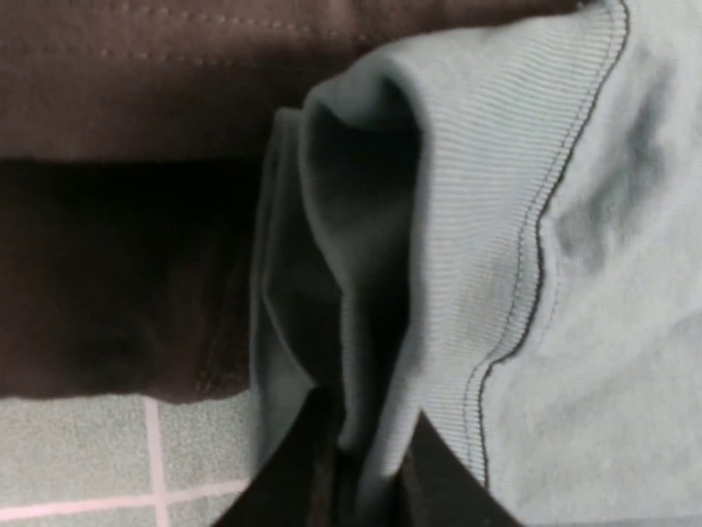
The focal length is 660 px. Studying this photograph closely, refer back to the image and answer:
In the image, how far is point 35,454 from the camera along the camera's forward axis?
146mm

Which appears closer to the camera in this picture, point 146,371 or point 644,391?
point 146,371

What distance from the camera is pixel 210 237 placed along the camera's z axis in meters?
0.141

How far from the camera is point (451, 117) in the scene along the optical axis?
110mm

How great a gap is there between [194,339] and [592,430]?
100 mm

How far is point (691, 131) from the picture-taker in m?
0.153

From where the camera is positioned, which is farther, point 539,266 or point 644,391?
point 644,391

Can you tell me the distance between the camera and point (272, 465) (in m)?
0.088

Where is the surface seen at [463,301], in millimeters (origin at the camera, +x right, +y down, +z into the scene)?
(24, 8, 139)

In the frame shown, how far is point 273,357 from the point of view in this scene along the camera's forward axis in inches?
5.53

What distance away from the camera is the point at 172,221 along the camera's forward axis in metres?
0.141

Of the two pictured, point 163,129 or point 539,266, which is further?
point 539,266

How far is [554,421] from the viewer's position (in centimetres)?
16.2

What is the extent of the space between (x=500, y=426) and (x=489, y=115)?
7.6 cm

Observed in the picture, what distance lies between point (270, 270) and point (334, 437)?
0.046m

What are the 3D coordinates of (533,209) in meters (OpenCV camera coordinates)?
(0.038, -0.011, 0.140)

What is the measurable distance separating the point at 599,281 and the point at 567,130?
3.8 centimetres

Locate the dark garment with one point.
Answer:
(58,219)
